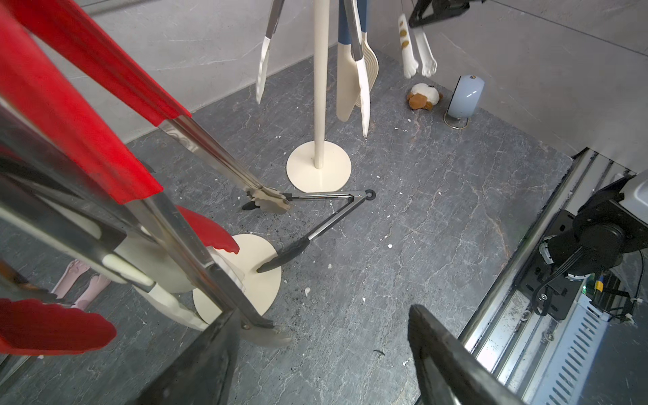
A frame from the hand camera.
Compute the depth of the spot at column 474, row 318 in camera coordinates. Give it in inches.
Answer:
13.6in
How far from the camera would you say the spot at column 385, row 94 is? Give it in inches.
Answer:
24.7in
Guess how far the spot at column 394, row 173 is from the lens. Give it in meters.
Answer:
0.486m
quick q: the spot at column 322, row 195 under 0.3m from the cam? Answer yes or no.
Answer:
no
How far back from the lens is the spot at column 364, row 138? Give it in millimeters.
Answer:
541mm
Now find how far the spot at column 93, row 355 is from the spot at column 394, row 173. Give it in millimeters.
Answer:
564mm
